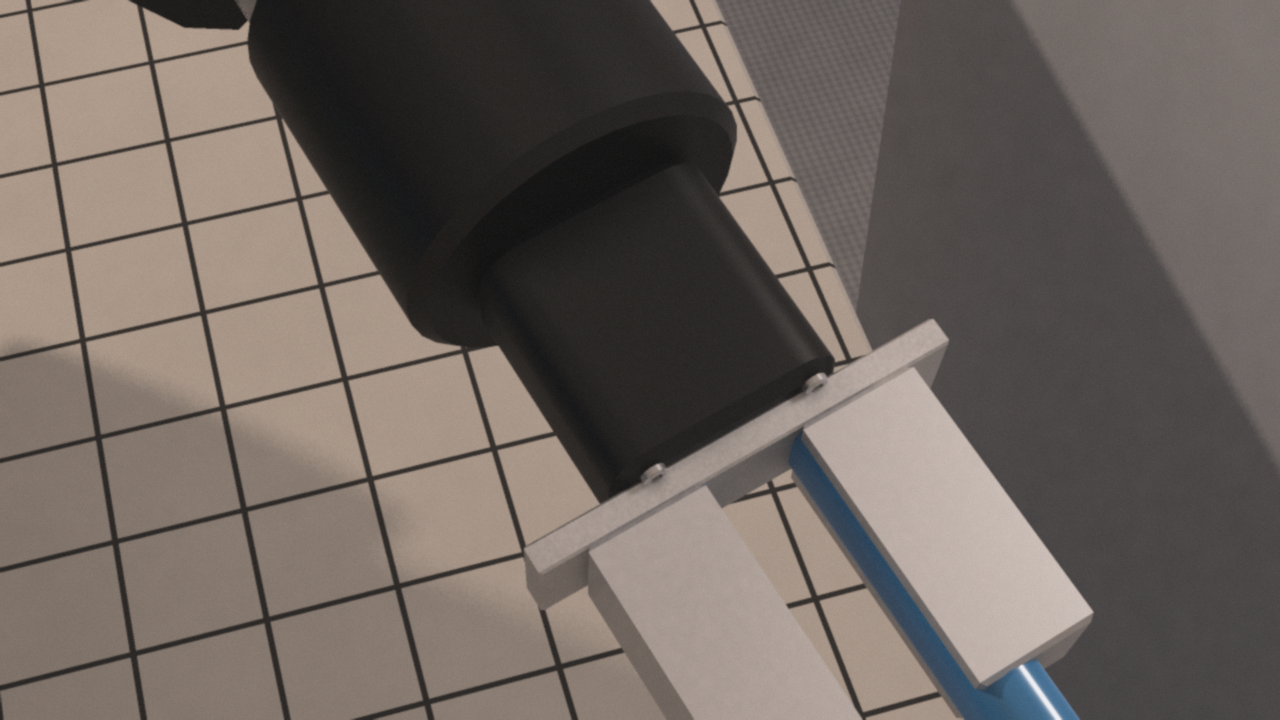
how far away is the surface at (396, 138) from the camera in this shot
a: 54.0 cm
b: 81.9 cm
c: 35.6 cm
c: 35.6 cm

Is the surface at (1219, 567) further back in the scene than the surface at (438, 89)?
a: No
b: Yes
b: Yes

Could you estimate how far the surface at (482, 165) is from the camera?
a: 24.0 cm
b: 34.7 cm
b: 34.7 cm

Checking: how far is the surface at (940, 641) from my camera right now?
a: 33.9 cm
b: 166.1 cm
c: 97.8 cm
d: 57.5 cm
a: 33.9 cm

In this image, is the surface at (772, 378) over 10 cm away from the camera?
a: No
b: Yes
b: Yes

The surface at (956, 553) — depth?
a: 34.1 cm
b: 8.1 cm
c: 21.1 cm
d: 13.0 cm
a: 34.1 cm

